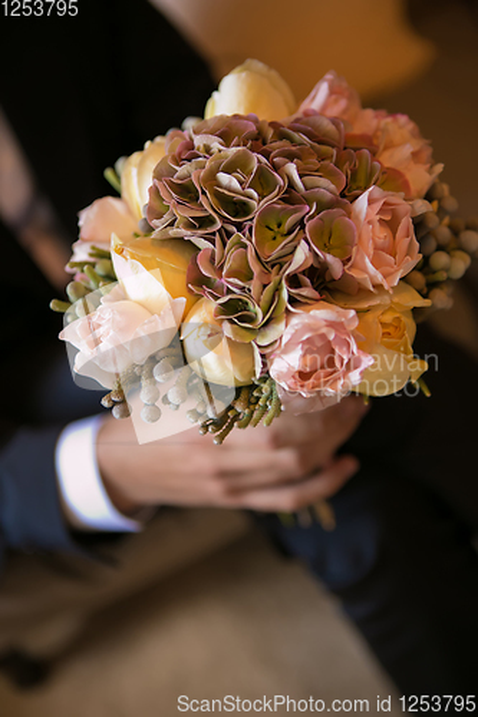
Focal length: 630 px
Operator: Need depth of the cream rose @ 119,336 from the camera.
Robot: 314 millimetres
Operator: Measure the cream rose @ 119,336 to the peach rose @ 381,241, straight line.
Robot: 145 millimetres
